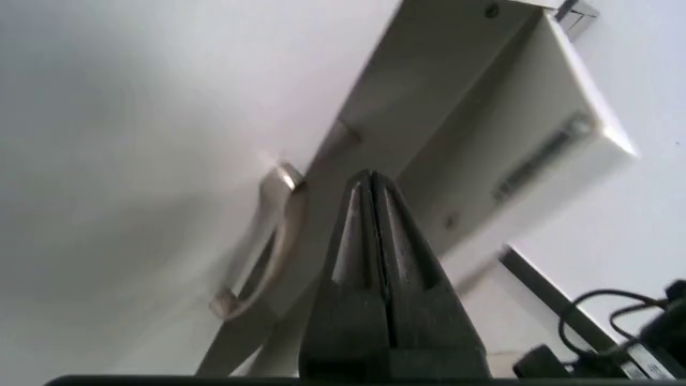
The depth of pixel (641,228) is 107.6 cm.
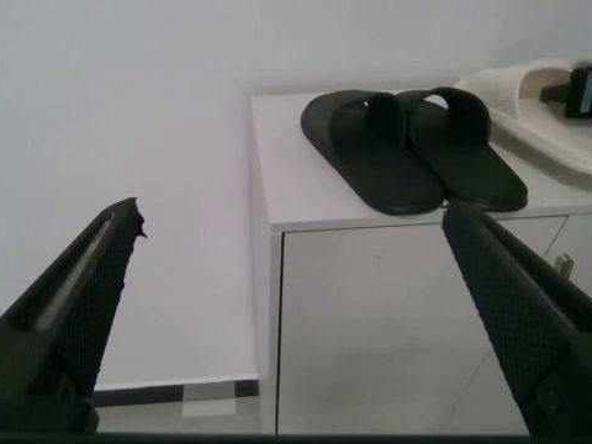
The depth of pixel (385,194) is 35.2 cm.
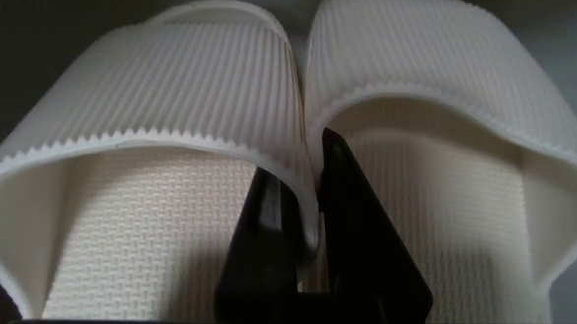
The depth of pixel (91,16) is 19.7 cm.
